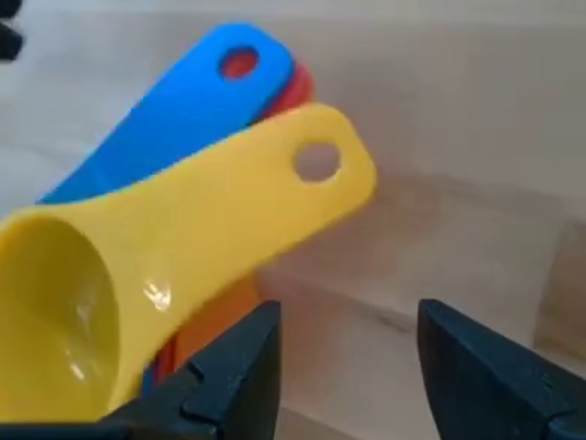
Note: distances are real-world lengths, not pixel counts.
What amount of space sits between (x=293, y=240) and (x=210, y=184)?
2.3 cm

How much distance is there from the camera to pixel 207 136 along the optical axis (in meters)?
0.12

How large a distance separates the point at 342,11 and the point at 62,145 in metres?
0.14

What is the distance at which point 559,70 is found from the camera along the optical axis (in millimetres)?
134

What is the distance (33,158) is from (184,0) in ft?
0.36

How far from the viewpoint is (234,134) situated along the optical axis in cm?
11.7

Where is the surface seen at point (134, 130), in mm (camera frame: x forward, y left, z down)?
(130, 41, -23)

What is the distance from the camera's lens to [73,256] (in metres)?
0.14

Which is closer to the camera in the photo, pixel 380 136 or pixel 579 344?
pixel 579 344

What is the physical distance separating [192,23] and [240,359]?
0.16m

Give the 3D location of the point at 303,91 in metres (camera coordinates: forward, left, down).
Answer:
(0.126, -0.003, -0.033)

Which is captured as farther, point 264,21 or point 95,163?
point 264,21

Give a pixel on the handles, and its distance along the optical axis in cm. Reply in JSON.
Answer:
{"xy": [286, 187], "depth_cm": 11.3}

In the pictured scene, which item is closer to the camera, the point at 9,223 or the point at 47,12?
the point at 9,223

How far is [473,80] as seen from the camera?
14.5 centimetres

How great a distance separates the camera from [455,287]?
0.14 meters

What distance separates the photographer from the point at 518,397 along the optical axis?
0.206 feet

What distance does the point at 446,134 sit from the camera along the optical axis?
14.8 cm
